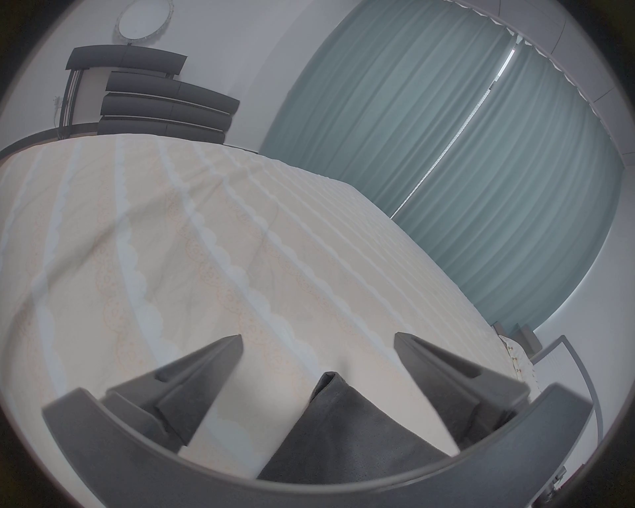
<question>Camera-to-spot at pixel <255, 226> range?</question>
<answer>203 millimeters.</answer>
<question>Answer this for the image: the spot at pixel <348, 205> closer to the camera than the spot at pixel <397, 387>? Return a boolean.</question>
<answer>False</answer>
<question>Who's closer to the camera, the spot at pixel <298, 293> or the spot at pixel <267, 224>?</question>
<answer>The spot at pixel <298, 293>.</answer>
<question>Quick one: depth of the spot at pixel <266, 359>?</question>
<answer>104 millimeters.</answer>
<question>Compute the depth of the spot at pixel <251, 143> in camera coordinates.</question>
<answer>1712 millimeters.</answer>
